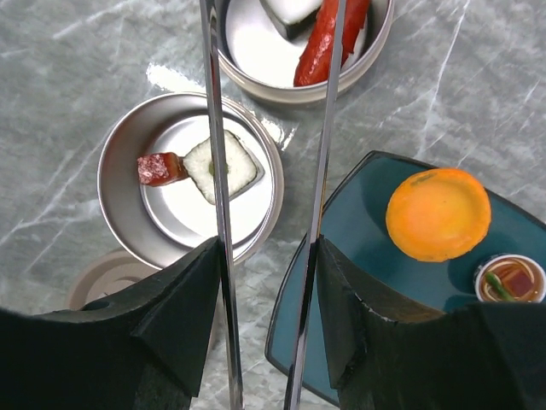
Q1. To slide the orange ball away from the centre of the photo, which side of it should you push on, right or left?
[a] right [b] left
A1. b

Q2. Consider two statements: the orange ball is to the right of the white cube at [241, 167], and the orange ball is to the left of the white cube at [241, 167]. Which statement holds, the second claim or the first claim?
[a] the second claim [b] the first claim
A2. b

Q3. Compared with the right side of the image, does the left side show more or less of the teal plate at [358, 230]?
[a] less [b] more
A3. a

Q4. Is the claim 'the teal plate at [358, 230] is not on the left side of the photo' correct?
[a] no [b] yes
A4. b

